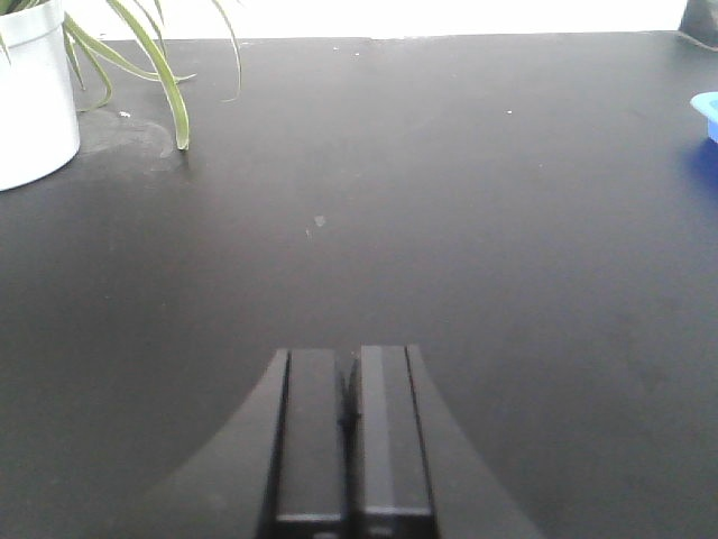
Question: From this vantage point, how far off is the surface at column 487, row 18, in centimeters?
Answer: 78.1cm.

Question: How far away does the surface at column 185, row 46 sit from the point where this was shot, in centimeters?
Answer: I'd estimate 76.0cm.

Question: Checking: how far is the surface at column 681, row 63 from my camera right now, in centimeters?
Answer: 67.4cm or so.

